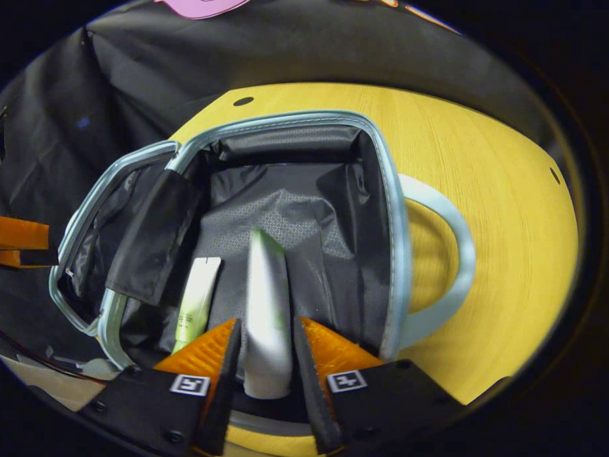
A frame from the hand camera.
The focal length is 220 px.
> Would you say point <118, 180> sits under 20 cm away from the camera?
No
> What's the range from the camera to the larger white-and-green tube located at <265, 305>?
12.8 cm
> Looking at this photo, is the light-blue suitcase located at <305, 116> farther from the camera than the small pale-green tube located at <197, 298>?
Yes
